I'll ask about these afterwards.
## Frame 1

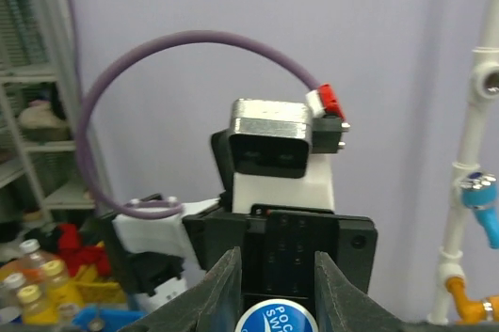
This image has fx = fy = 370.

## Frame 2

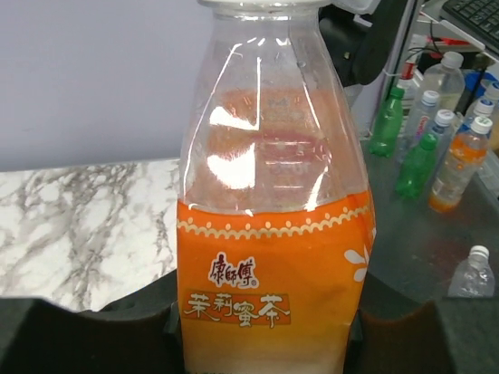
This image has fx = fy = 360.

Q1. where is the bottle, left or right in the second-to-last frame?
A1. left

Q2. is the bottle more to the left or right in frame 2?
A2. right

